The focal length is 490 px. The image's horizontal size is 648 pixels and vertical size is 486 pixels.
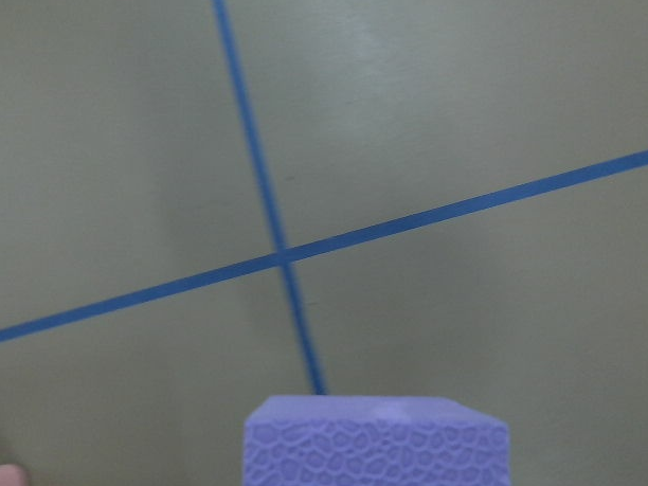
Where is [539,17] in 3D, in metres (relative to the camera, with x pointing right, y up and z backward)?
(0.157, 0.165, -0.357)

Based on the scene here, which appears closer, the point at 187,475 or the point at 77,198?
the point at 187,475

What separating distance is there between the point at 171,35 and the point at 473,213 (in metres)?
0.281

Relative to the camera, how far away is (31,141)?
408mm

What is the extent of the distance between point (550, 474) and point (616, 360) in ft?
0.284

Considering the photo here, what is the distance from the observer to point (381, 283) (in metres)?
0.351

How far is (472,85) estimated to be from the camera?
1.174 feet

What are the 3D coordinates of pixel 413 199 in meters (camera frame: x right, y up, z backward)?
(0.065, 0.031, -0.354)

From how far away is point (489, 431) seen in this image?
0.399ft

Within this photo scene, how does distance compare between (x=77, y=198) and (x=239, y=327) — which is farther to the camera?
(x=77, y=198)

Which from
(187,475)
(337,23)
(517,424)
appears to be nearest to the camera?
(517,424)

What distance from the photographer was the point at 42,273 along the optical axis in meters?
0.392

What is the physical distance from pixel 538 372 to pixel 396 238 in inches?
5.12

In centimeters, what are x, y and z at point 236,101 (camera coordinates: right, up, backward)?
(-6.9, 11.2, -38.4)

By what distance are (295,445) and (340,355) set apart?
228mm

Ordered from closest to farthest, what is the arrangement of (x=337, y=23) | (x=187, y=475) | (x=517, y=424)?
(x=517, y=424) < (x=187, y=475) < (x=337, y=23)

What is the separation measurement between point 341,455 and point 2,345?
1.236ft

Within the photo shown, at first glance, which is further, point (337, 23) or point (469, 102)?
point (337, 23)

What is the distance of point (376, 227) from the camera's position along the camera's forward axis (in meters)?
0.356

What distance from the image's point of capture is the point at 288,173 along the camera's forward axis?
0.371 meters

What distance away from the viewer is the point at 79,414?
374mm

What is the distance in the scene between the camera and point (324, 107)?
1.223ft

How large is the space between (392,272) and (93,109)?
27.9 centimetres
